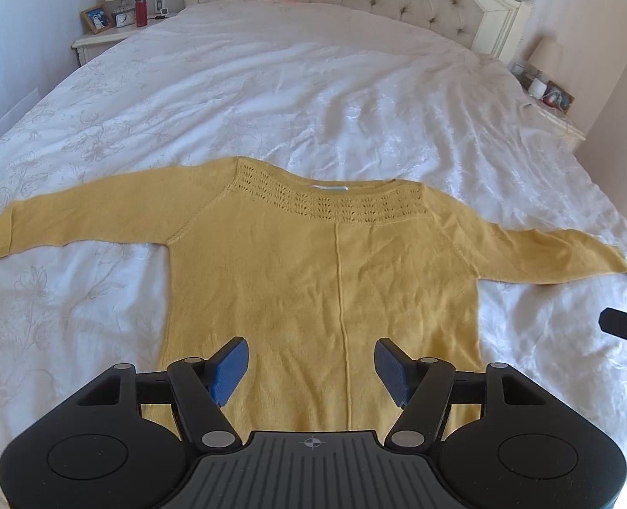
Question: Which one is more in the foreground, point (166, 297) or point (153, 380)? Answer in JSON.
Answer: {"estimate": "point (153, 380)"}

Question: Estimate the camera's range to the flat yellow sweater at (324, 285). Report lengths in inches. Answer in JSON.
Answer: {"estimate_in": 15.0}

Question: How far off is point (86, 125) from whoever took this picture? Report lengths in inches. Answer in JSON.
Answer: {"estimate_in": 19.2}

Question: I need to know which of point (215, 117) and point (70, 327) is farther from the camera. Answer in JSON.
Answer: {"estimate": "point (215, 117)"}

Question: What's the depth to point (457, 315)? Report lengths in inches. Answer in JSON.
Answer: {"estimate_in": 15.1}

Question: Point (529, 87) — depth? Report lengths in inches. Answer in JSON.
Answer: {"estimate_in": 53.0}

